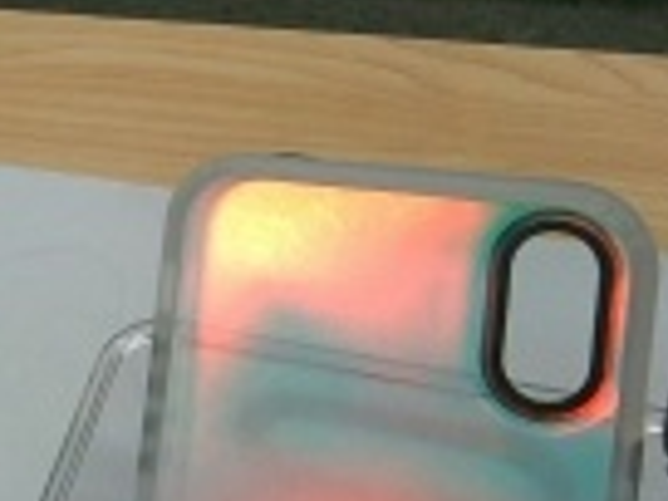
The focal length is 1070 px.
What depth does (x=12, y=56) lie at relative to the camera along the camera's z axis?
377mm

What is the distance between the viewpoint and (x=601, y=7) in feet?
4.234

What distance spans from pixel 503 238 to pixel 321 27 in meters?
1.149

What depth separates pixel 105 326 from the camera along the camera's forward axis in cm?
27.5

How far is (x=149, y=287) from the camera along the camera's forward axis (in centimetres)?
28.2

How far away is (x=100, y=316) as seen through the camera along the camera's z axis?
0.908ft

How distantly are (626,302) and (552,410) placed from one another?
1.9cm

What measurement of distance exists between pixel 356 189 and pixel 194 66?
0.210m

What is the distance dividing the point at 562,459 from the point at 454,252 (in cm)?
3.4

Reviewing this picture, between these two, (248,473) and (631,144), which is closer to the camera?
(248,473)

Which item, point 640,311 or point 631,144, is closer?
point 640,311

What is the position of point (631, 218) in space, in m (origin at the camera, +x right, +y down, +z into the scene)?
(0.042, -0.005, 0.168)

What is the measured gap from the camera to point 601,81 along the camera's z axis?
13.99 inches

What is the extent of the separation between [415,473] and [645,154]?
19.0 cm

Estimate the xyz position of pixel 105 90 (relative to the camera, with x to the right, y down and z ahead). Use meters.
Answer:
(-0.079, -0.055, 0.363)

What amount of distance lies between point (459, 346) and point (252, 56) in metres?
0.218

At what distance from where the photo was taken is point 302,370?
17.6cm

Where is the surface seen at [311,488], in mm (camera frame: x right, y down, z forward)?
(-4, 37, 174)

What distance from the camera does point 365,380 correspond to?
17.5 centimetres

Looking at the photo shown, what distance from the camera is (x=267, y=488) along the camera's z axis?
0.174 metres
